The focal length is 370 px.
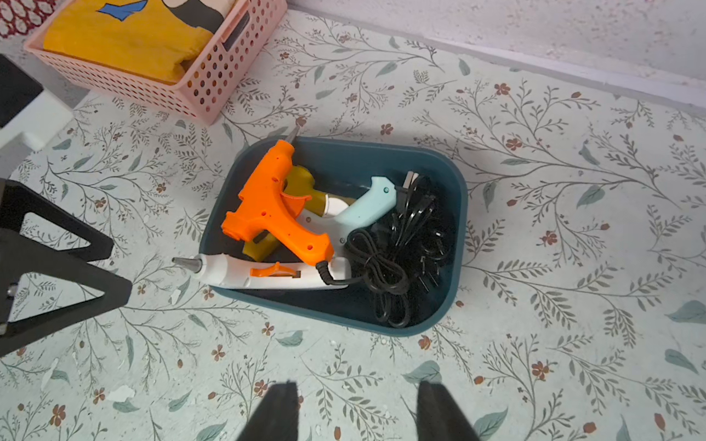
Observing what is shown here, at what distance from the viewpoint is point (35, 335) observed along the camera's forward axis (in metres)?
0.214

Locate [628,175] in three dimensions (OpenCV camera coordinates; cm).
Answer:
(28.2, -4.4, 37.0)

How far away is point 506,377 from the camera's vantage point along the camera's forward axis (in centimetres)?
32.5

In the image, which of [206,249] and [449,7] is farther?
[449,7]

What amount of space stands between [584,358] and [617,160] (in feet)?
0.638

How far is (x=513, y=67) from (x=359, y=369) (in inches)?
14.93

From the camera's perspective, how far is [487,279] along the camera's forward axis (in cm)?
36.1

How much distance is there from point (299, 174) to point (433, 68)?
23.0 cm

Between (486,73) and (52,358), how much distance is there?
1.972 ft

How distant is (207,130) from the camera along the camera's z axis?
1.708ft

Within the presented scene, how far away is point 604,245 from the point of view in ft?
1.145

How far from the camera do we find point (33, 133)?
20.7 cm

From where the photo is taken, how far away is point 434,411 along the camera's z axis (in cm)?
8.6

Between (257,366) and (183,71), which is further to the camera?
(183,71)

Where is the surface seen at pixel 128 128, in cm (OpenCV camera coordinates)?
(-34.3, -13.3, 55.7)

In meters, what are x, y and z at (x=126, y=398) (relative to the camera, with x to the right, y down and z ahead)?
(-0.233, 0.169, 0.390)

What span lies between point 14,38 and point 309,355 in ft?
2.149

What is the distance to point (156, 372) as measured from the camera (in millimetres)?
395

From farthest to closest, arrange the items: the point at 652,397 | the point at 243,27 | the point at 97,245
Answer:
the point at 243,27
the point at 652,397
the point at 97,245

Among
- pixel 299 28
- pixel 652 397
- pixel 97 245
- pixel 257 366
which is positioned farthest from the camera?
pixel 299 28

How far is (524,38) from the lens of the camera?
0.459 m

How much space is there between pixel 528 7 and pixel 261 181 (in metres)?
0.368

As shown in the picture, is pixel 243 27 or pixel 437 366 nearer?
pixel 437 366
